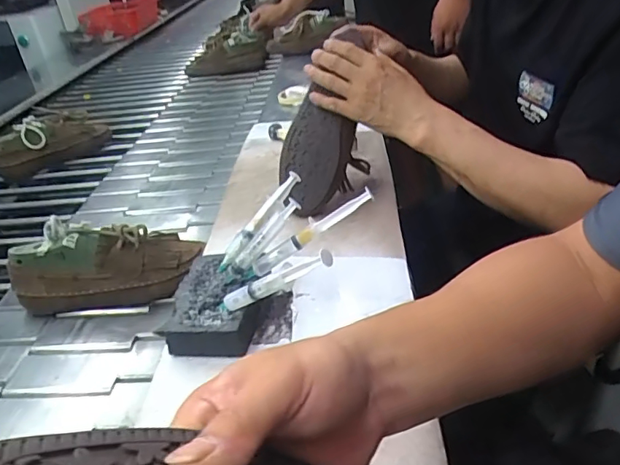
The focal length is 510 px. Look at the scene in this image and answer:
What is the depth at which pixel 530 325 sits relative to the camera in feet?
1.118

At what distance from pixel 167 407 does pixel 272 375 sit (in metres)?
0.312

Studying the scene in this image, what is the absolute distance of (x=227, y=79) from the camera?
1637 millimetres

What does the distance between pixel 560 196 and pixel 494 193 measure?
0.073 metres

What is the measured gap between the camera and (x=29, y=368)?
58.6 centimetres

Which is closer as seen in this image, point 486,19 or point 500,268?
point 500,268

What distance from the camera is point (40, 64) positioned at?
219.6 cm

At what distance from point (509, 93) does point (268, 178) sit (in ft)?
1.245

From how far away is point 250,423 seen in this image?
0.673 feet

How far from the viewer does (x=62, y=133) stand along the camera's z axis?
43.83 inches

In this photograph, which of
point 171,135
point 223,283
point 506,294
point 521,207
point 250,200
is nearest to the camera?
point 506,294

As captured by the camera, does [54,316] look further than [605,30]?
Yes

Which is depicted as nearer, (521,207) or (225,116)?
(521,207)

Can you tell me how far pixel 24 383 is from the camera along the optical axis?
565 mm

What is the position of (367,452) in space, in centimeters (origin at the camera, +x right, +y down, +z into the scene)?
(3.0, 11.4, 26.4)

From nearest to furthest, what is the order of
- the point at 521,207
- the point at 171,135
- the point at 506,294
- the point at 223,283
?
1. the point at 506,294
2. the point at 223,283
3. the point at 521,207
4. the point at 171,135

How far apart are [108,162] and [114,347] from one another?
62.3 centimetres

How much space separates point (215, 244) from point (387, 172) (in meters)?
0.288

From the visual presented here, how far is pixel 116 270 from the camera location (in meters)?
0.641

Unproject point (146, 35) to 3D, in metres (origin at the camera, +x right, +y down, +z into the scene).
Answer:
(-0.825, -0.994, 2.580)

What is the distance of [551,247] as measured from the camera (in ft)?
1.276

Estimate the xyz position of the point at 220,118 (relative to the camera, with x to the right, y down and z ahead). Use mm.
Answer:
(-221, -283, 1268)

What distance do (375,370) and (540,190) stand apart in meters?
0.407
